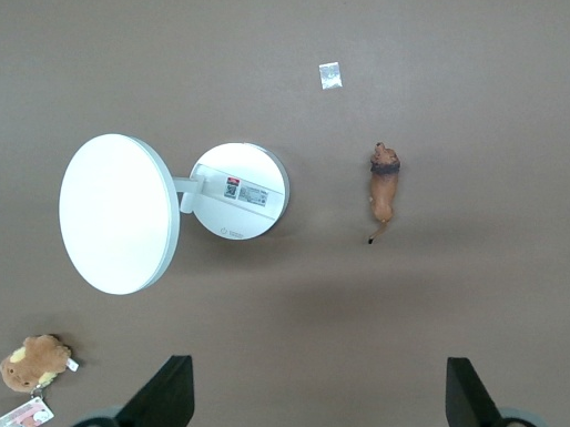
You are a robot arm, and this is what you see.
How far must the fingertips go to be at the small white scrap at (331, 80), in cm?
42.1 cm
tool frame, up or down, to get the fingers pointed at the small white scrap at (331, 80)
up
